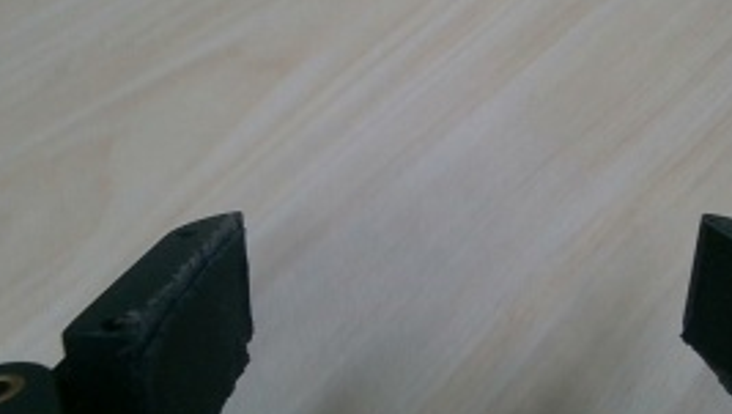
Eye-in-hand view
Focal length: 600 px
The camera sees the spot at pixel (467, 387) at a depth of 13 cm.
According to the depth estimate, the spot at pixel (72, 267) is 15 cm from the camera.
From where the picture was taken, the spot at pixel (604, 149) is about 15 cm away.
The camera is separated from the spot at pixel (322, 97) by 17 cm.
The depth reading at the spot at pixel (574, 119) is 16 cm.
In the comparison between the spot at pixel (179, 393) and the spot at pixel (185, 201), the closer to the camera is the spot at pixel (179, 393).
